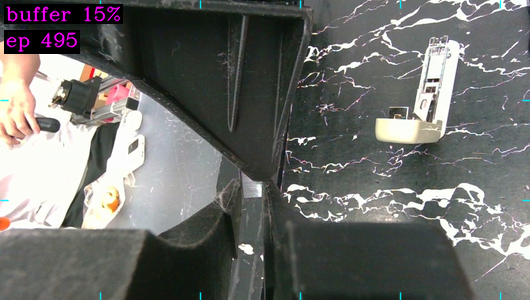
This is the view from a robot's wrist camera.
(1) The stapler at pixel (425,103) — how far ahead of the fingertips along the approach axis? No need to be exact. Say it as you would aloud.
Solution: Eleven centimetres
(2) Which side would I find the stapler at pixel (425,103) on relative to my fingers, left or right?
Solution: Right
